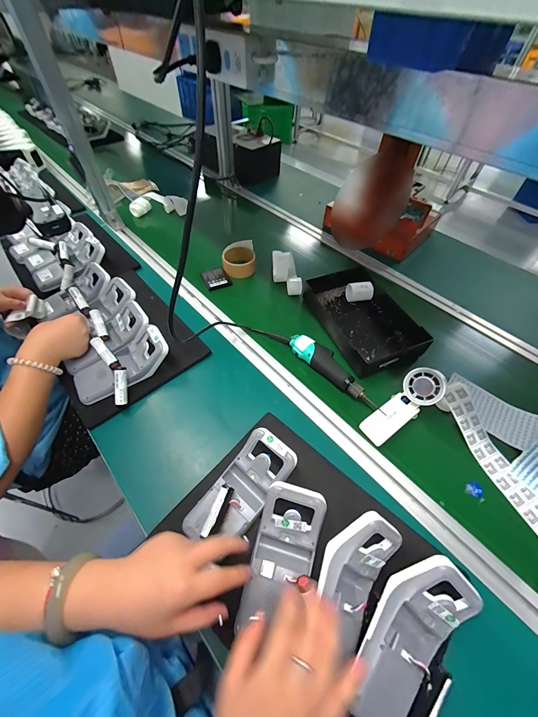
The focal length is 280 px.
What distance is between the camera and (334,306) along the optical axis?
0.657m

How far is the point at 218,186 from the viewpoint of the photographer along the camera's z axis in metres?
1.013

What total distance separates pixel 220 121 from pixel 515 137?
2.773 feet

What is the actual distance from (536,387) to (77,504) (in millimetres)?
1735

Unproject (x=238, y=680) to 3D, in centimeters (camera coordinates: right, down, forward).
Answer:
(-2.6, 27.3, 23.7)

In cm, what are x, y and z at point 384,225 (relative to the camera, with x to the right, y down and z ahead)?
(31.7, -36.6, 76.9)

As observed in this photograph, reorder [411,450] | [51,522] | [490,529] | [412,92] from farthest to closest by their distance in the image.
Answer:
[51,522] → [411,450] → [490,529] → [412,92]

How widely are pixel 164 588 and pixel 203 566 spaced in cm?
3.9

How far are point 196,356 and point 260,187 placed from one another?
0.835 m

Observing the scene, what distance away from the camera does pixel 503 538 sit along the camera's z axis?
409 mm

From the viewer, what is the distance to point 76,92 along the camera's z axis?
1541mm

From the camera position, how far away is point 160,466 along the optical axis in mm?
442

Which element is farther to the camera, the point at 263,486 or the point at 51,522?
the point at 51,522

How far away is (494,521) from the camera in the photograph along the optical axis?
1.390 ft

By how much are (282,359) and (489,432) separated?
394mm

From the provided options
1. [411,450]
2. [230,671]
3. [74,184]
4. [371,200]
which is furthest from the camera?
[74,184]

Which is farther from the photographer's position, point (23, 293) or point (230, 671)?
point (23, 293)

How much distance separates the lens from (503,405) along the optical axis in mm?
525

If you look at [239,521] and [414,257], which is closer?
[239,521]

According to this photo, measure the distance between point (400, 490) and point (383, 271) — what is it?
0.562 meters

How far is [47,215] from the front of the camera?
0.445 m

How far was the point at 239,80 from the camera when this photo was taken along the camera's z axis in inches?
16.81

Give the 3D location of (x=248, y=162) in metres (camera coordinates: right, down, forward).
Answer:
(-0.070, -0.687, 0.985)
